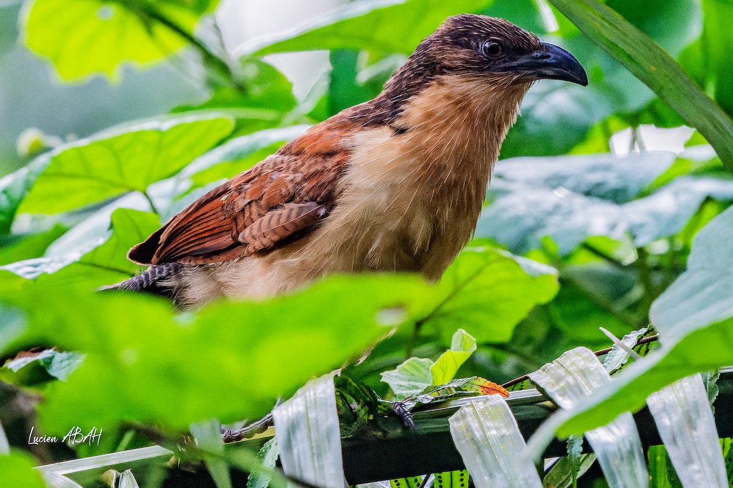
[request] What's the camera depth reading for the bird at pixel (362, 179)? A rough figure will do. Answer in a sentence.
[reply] The bird at pixel (362, 179) sits about 51 centimeters away.
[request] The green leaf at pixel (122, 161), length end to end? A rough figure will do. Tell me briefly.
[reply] Maybe 13 centimeters.
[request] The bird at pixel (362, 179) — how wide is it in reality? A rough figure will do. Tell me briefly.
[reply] Just about 9 centimeters.
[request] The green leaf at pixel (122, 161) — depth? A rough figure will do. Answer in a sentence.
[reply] The camera is 61 centimeters from the green leaf at pixel (122, 161).
